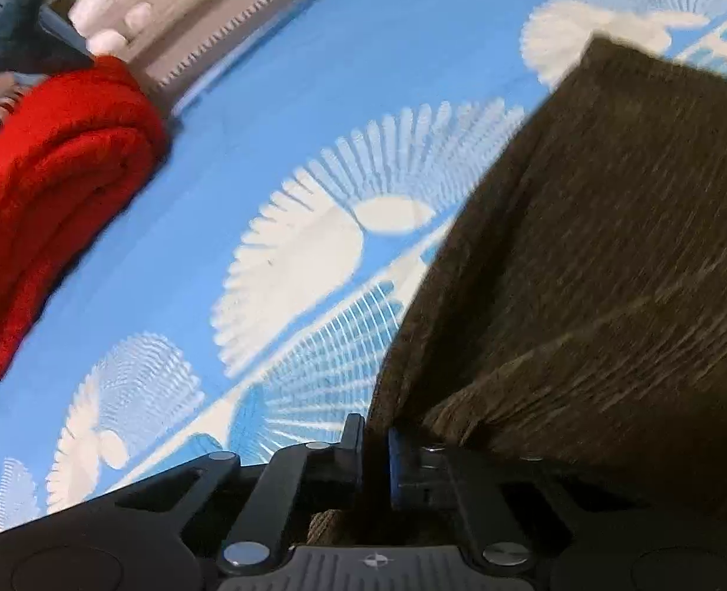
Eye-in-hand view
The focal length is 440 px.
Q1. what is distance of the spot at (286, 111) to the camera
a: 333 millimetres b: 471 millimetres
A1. b

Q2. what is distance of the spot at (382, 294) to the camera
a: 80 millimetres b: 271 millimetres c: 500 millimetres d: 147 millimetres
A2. b

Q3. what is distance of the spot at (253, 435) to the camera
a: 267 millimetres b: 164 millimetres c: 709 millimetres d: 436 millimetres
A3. a

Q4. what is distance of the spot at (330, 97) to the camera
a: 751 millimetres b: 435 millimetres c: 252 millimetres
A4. b

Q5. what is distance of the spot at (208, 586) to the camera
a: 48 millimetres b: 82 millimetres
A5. a

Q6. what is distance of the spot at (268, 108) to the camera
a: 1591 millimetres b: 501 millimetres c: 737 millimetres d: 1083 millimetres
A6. b

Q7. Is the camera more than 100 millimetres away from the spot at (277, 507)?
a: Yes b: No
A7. b

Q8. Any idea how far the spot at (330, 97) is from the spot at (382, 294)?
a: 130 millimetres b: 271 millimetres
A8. b

